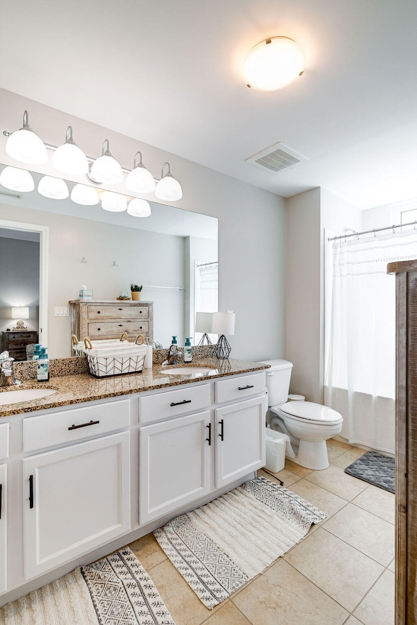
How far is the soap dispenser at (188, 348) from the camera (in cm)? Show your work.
Edge pixels: (188, 337), (188, 363)
True size ≈ 20.0 cm
Size in pixels = 363 - 337 = 26 px
Focal length ≈ 300 px
Distance from the camera = focal length * true size / size in pixels = 300 * 20.0 / 26 = 230.8 cm
